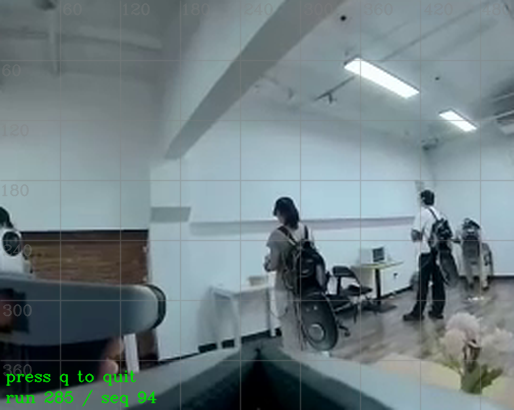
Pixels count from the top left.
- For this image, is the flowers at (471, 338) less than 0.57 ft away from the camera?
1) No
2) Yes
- 1
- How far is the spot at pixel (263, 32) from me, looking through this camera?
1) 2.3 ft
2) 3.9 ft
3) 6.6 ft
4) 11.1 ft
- 2
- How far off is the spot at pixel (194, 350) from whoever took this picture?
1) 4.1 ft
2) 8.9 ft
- 2
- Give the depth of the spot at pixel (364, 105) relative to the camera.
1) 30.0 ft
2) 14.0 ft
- 2
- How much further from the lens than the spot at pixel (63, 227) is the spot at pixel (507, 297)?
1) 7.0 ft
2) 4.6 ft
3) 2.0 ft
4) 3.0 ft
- 4
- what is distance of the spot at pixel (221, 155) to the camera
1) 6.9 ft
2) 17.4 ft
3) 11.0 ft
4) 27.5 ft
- 3
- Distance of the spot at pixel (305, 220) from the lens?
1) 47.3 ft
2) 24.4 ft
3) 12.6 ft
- 3
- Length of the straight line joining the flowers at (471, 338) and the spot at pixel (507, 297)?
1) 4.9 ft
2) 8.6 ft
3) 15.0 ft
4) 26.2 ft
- 3
